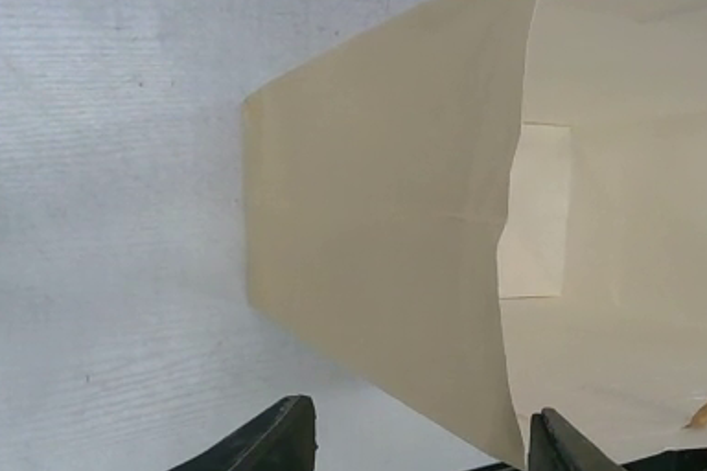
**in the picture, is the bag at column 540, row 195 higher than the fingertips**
yes

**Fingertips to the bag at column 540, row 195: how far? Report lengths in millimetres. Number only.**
338

